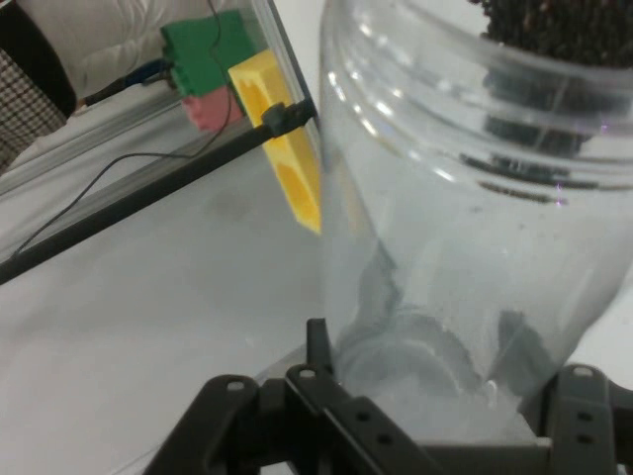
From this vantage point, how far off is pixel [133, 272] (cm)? ~152.8cm.
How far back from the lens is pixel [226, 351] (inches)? ~44.3in.
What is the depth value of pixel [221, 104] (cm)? ~215.0cm.
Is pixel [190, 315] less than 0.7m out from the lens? No.
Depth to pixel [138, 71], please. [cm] ~248.6cm.
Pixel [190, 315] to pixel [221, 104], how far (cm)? ~108.8cm.
